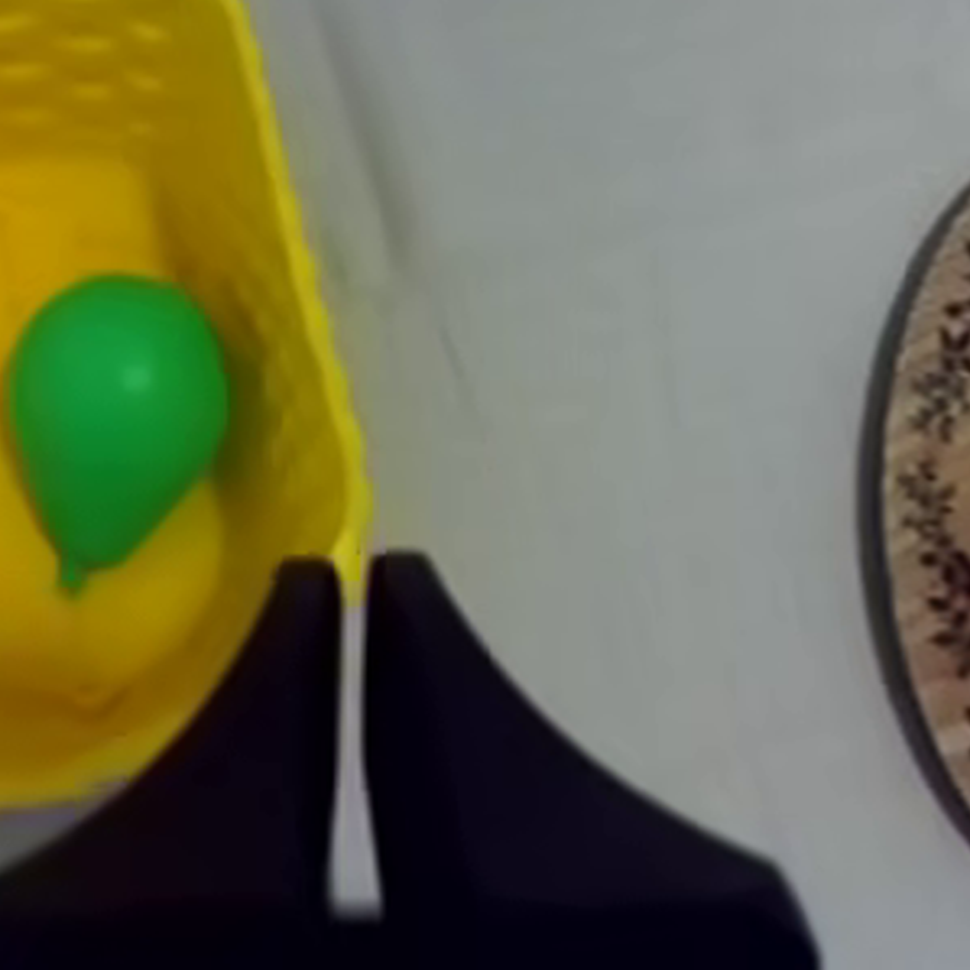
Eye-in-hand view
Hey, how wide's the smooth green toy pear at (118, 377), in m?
About 0.062m.

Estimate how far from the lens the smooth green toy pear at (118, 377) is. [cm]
About 34.3cm.

